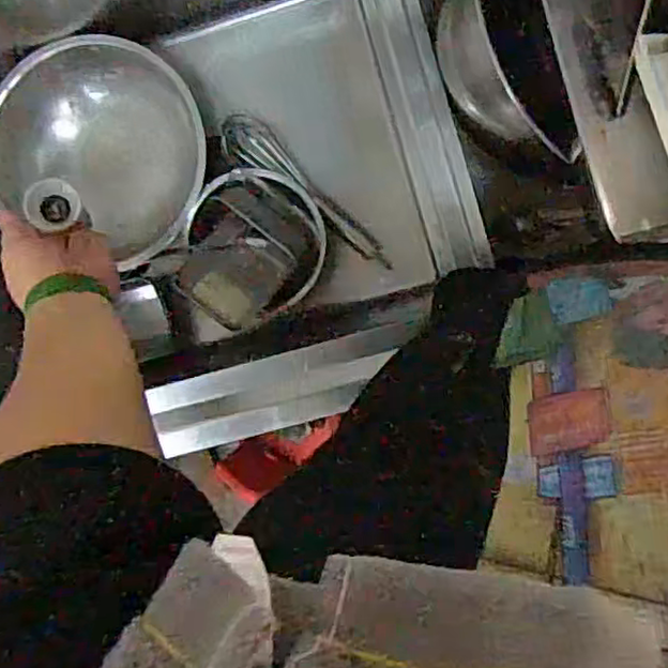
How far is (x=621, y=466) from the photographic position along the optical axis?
0.264 m

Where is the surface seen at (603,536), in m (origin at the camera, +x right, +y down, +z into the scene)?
(0.091, 0.067, 0.248)

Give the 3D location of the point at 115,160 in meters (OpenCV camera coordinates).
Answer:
(-0.287, -0.231, 0.909)

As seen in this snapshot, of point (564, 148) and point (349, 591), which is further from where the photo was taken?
point (564, 148)

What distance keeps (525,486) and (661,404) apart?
0.061 m

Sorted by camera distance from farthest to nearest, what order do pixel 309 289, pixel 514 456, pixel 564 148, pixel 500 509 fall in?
pixel 309 289, pixel 564 148, pixel 514 456, pixel 500 509

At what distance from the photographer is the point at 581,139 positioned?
55.1 centimetres

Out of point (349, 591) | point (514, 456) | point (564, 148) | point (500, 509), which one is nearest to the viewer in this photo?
point (349, 591)

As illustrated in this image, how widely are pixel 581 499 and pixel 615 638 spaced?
0.089 meters

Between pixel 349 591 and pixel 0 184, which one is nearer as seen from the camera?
pixel 349 591

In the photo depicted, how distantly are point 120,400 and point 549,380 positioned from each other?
30.9 centimetres

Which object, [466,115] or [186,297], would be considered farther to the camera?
[186,297]

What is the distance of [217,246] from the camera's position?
83.0cm

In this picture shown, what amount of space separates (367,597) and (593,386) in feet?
0.455

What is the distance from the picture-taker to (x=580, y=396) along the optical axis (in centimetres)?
29.0

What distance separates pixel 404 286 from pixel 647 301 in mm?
556

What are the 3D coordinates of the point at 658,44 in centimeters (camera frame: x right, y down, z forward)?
(28.5, -25.4, 57.6)

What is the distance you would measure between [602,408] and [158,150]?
2.512 ft

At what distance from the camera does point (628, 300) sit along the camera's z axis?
0.320 metres

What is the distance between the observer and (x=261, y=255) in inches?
32.39

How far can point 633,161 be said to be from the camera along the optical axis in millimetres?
618

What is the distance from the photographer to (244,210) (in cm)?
81.0

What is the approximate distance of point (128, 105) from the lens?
88.0 cm
